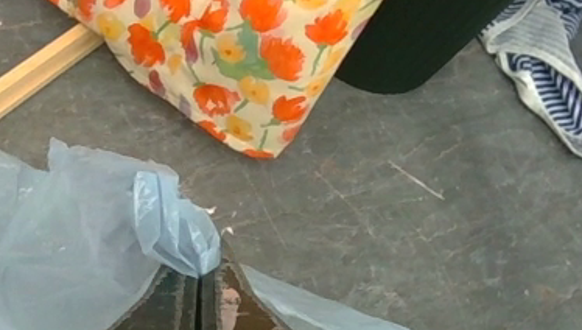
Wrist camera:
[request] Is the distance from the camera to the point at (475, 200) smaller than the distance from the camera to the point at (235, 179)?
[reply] no
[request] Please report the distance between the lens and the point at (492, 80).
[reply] approximately 0.842 meters
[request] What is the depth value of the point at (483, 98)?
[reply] approximately 0.820 meters
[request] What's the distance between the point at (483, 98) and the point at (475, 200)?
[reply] approximately 0.144 meters
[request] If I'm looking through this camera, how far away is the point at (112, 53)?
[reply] approximately 0.657 meters
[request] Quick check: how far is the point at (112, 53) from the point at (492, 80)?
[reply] approximately 0.457 meters
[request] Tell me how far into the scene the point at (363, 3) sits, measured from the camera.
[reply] approximately 0.461 meters
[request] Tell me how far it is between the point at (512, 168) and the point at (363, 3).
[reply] approximately 0.391 meters
